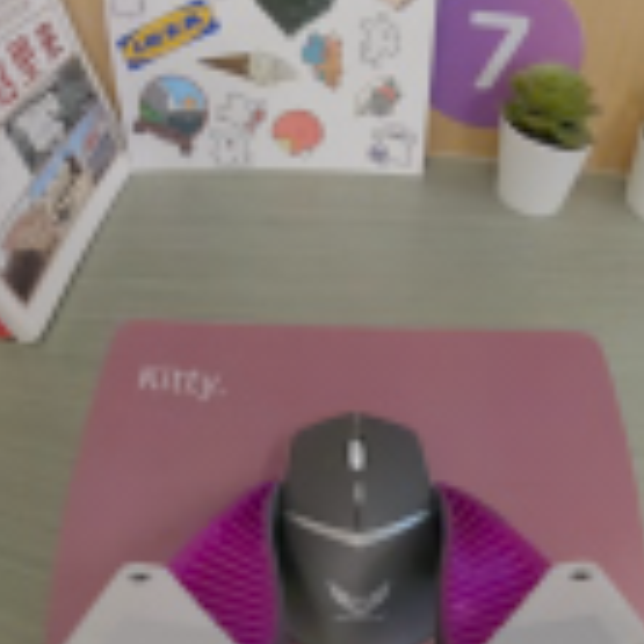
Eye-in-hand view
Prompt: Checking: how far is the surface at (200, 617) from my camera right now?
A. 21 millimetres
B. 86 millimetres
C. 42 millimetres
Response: B

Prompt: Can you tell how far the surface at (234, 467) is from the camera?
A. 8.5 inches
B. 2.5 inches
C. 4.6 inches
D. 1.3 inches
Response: A

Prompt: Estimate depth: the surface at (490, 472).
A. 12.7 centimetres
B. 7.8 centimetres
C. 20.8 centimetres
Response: C

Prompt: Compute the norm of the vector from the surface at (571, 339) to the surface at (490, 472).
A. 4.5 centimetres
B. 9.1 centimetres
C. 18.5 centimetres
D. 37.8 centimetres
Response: B

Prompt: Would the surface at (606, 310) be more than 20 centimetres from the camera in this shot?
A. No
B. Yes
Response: B

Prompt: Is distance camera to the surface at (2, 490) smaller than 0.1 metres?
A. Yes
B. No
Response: B

